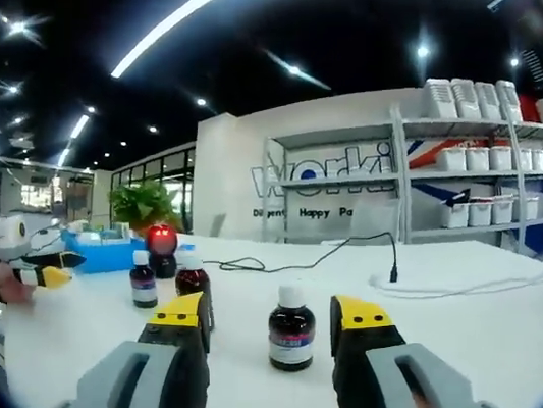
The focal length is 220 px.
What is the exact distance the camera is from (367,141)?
7.913 feet

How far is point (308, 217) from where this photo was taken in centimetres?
276.4

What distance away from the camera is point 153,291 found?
0.307 metres

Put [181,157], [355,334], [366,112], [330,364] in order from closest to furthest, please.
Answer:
[355,334] < [330,364] < [366,112] < [181,157]

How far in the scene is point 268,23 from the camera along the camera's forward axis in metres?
1.619

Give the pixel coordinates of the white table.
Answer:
(472,329)

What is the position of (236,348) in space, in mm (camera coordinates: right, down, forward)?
(-43, 179, 222)

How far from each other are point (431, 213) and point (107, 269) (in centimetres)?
268.8

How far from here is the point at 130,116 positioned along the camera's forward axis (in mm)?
3282

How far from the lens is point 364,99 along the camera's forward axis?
2.387 metres

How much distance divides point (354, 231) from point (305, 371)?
5.623ft

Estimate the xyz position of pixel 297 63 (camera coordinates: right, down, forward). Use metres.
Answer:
(0.321, -1.728, 2.253)

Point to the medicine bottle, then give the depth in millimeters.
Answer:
(291,328), 178 millimeters

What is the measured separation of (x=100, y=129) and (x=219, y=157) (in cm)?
309.2

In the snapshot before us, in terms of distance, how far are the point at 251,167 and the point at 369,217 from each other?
6.349ft

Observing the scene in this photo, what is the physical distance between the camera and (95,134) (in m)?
3.587

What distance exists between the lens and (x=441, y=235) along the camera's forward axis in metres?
1.607

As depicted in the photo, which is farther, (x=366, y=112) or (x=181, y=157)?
(x=181, y=157)

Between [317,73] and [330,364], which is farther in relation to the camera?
[317,73]
